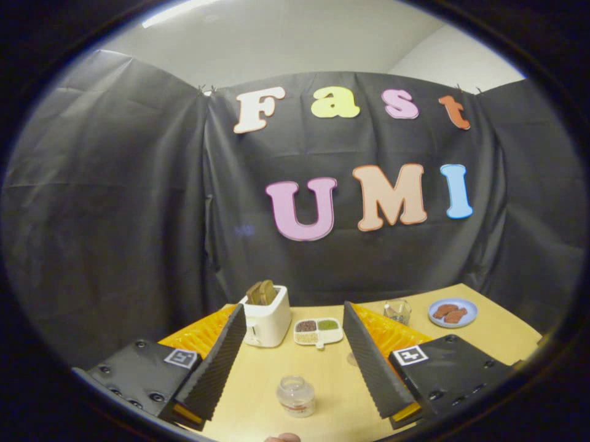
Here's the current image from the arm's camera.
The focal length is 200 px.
camera to point column 354, row 89 distance pls
Use m. Leave out the unit. -> 0.820
Is point column 298, row 80 or point column 228, row 350 the nearer one? -> point column 228, row 350
Say the depth of point column 434, row 330. Use m. Leave out the unit. -> 0.425
How far is point column 391, row 250 from where the picture was taken (m)? Leave out the unit. -> 0.806
